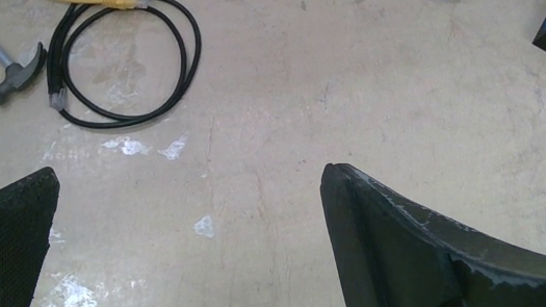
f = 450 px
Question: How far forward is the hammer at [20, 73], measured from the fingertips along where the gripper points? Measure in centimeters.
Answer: About 19.5 cm along the axis.

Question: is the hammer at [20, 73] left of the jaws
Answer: yes

